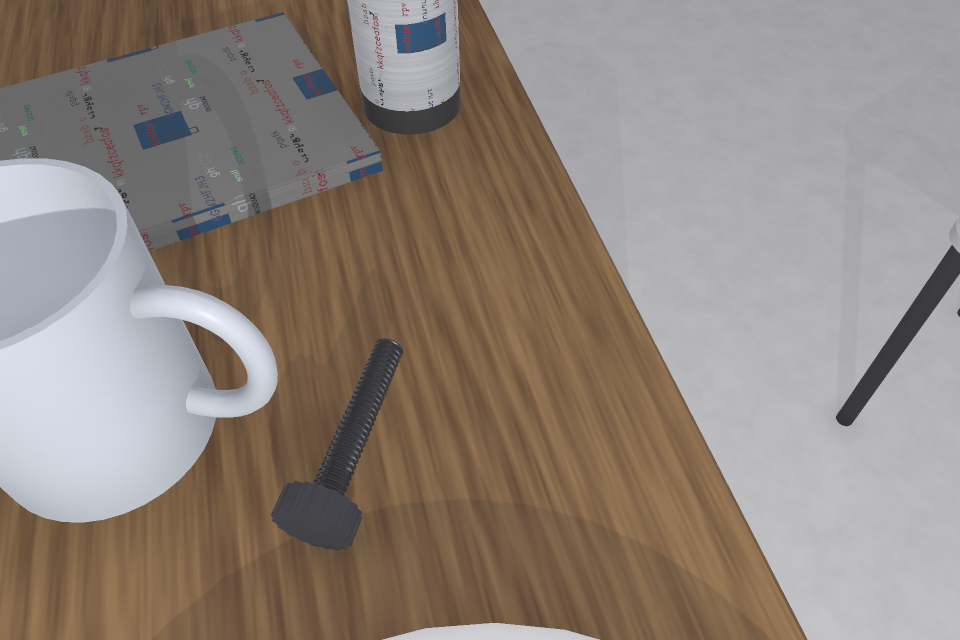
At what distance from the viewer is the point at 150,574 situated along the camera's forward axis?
26.5cm

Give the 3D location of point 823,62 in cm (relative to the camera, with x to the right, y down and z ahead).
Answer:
(89.7, -67.3, 201.4)

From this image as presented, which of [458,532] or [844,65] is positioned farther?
[844,65]

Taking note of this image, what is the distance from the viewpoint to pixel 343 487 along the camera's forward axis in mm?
267

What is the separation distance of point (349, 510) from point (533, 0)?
2201mm

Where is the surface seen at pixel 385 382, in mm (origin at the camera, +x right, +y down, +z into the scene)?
(-36, 24, 293)

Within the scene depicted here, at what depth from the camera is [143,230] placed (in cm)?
35.1

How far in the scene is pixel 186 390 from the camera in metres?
0.274

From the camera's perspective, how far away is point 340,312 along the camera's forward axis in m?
0.336

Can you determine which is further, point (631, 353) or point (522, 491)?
point (631, 353)

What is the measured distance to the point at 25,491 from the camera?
25.9 cm

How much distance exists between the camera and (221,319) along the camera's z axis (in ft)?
0.766

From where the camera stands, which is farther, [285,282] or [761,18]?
[761,18]

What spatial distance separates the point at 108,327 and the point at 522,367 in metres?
0.157

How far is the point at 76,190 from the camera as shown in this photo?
255 mm

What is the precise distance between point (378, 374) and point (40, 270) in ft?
0.424

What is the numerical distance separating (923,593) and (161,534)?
4.020ft
